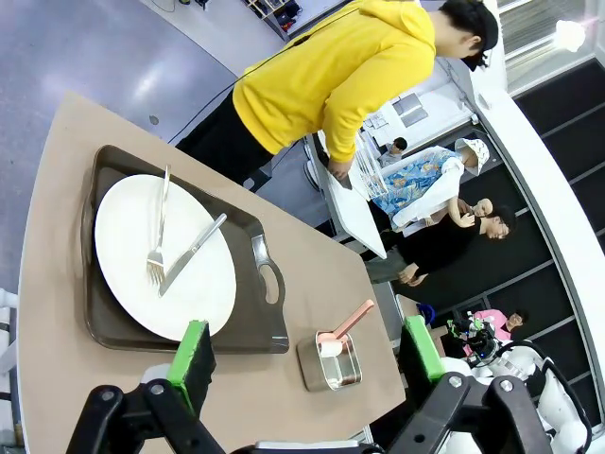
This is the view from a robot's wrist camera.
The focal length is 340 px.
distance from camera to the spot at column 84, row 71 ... 1508 mm
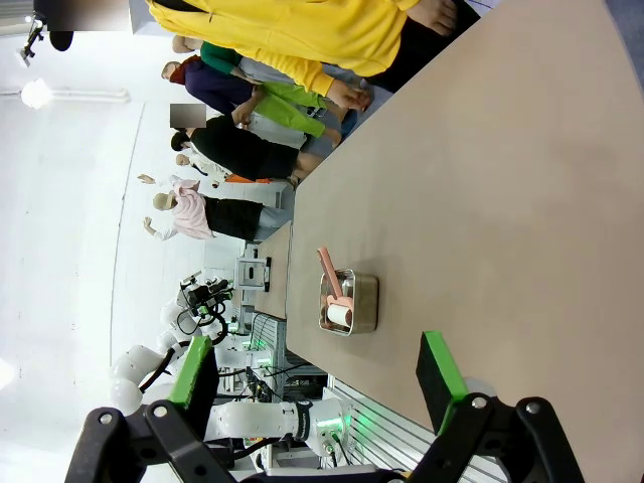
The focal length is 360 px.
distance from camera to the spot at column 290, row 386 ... 2073 mm
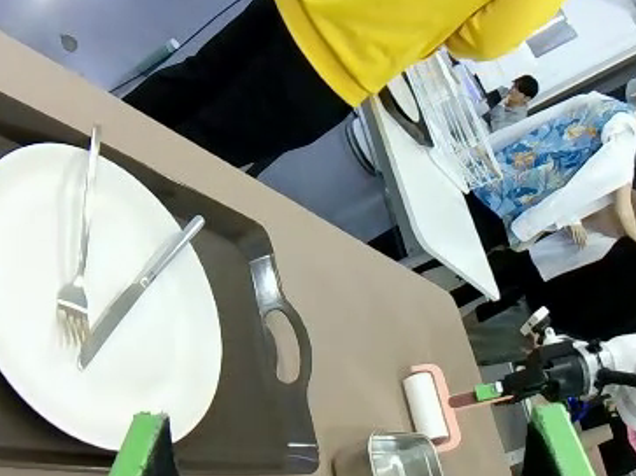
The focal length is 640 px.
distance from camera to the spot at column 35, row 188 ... 458 mm
